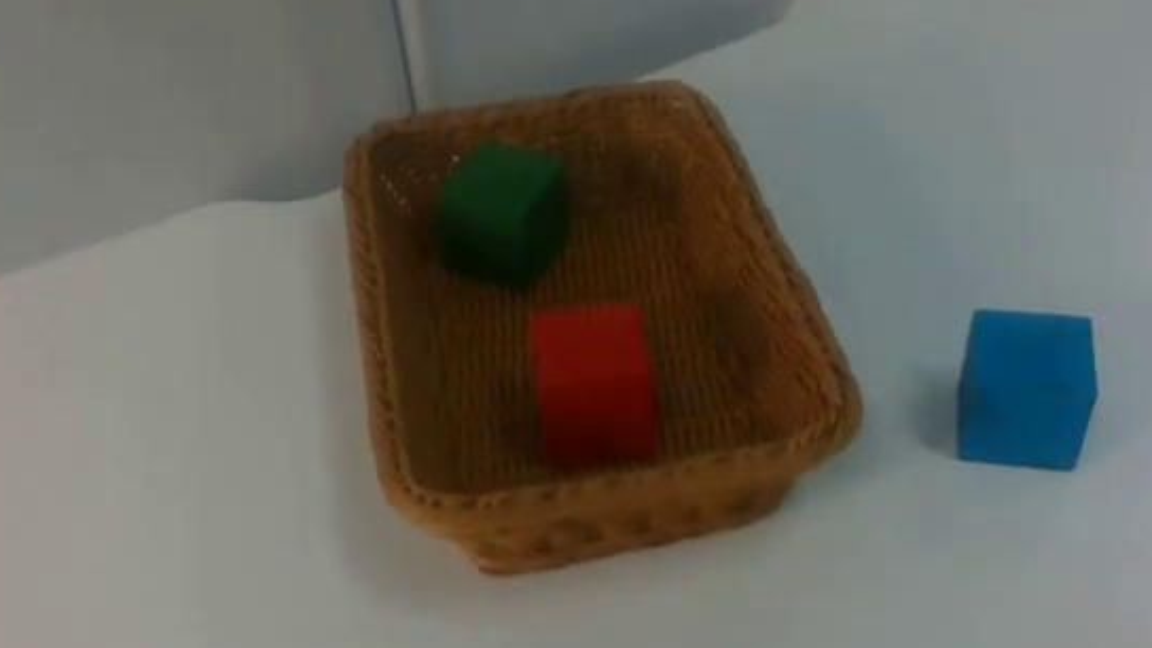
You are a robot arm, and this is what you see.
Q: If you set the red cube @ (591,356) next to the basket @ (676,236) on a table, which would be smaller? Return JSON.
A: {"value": "red cube"}
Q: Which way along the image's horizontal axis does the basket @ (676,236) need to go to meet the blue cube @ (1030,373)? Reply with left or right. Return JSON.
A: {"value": "right"}
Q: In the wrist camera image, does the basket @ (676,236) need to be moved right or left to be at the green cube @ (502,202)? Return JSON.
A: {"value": "left"}
